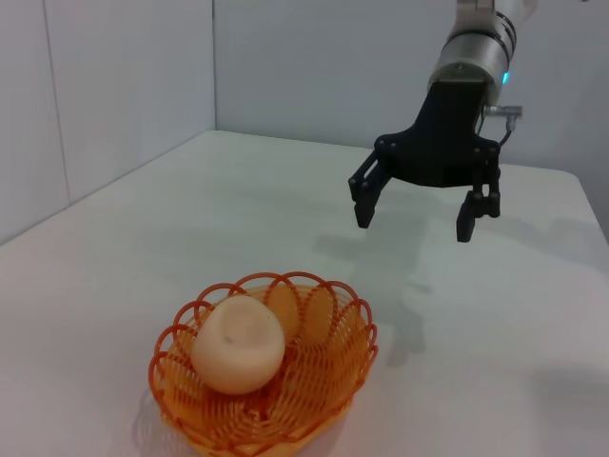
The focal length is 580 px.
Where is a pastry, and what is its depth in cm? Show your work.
Location: (239, 344)
Edge pixels: (210, 386), (268, 309)
Apparent size = √((268 − 210)² + (386 − 309)²) = 96 px
Real size ≈ 6.2 cm
Depth = focal length × real size / apparent size = 580 × 6.2 / 96 = 37.5 cm
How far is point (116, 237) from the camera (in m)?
0.57
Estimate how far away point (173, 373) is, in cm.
33.7
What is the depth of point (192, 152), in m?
0.83
